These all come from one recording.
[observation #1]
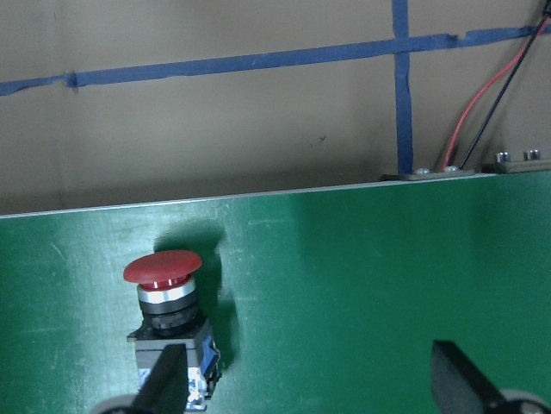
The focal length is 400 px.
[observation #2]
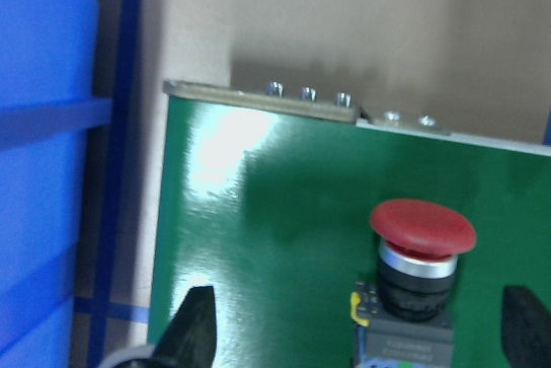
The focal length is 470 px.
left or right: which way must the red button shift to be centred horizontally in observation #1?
Right

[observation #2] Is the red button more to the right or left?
Right

